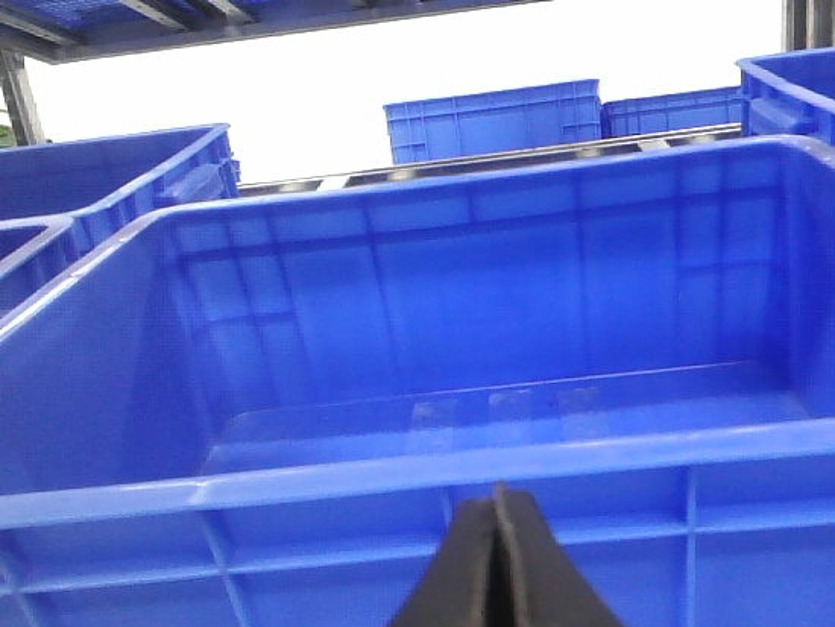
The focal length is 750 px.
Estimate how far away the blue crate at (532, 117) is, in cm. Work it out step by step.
Physical size ~ 43.0 cm
Edge pixels: (389, 134), (600, 108)
Apparent size = sqrt((600 - 389)**2 + (134 - 108)**2) = 213 px
Distance = focal length * physical size / apparent size = 750 * 43.0 / 213 = 151.4 cm
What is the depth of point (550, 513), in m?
0.217
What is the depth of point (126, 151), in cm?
81.1
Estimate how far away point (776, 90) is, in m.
0.652
